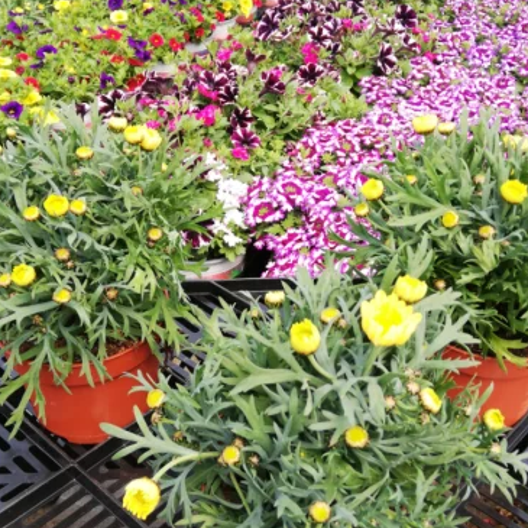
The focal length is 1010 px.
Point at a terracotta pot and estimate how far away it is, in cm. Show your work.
Pixel: (97, 398)
Edge pixels: (42, 423), (158, 366)
Span in the image = √((158 − 42)² + (423 − 366)²) = 129 px
Real span ≈ 12.4 cm
Distance = focal length × real span ÷ span in the image = 1010 × 12.4 ÷ 129 = 97.1 cm
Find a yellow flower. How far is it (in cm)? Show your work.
Pixel: (388, 320)
Edge pixels: (360, 310), (415, 329)
Span in the image = √((415 − 360)² + (329 − 310)²) = 58 px
Real span ≈ 4.3 cm
Distance = focal length × real span ÷ span in the image = 1010 × 4.3 ÷ 58 = 74.9 cm
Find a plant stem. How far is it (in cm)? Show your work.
Pixel: (184, 460)
Edge pixels: (154, 475), (216, 452)
Span in the image = √((216 − 154)² + (475 − 452)²) = 66 px
Real span ≈ 5.1 cm
Distance = focal length × real span ÷ span in the image = 1010 × 5.1 ÷ 66 = 78.0 cm
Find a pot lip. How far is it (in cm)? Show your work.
Pixel: (109, 363)
Edge pixels: (19, 373), (152, 353)
Span in the image = √((152 − 19)² + (373 − 353)²) = 134 px
Real span ≈ 13.1 cm
Distance = focal length × real span ÷ span in the image = 1010 × 13.1 ÷ 134 = 98.7 cm
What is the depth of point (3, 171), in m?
0.969
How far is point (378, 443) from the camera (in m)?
0.765
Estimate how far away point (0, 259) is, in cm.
93.0
